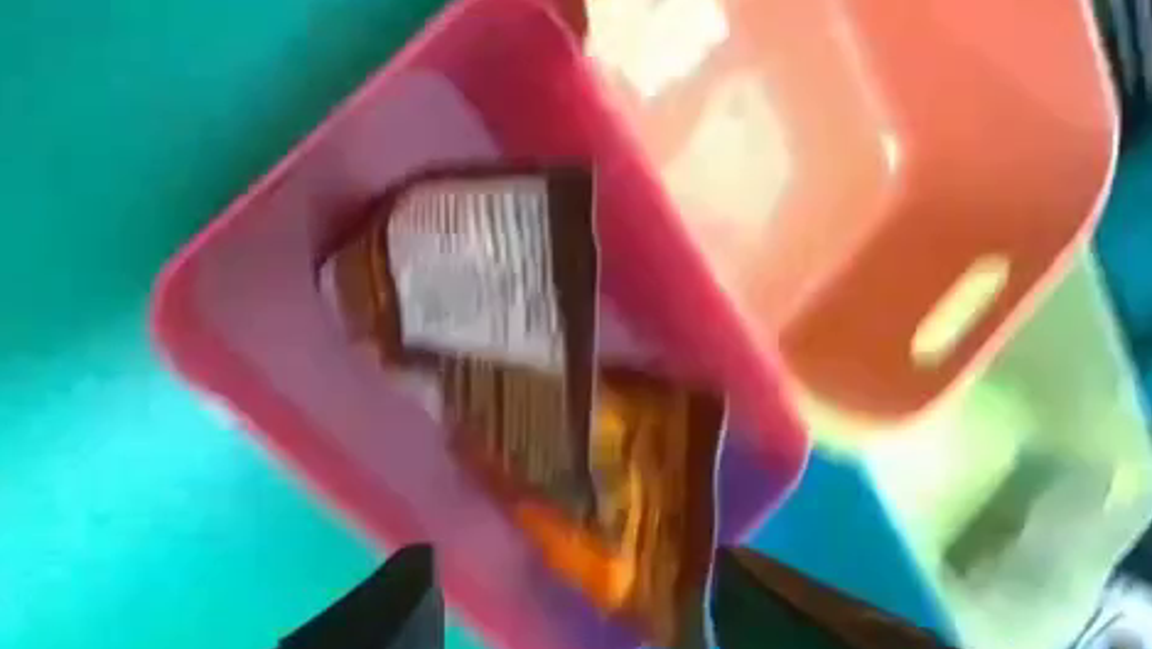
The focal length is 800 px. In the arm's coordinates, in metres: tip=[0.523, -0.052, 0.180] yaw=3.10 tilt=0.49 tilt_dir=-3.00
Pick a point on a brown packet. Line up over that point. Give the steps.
Brown packet: at (463, 276)
Where the gripper would land: (303, 375)
Error right in the picture ≈ 0.023 m
Error up in the picture ≈ 0.034 m
Picture right, in the arm's axes = (cos(yaw), sin(yaw)) = (cos(3.10), sin(3.10)) = (-0.999, 0.042)
Picture up, in the arm's axes = (-sin(yaw), cos(yaw)) = (-0.042, -0.999)
Move = error right · picture right + error up · picture up = 0.023 · (-0.999, 0.042) + 0.034 · (-0.042, -0.999) = (-0.024, -0.033) m
Goal = tip + move = (0.523, -0.052) + (-0.024, -0.033) = (0.499, -0.085) m
Distance to move = √((-0.024)² + (-0.033)²) = 0.041 m
Already lined up (within 0.02 m)? 0.041 ≥ 0.02, so no
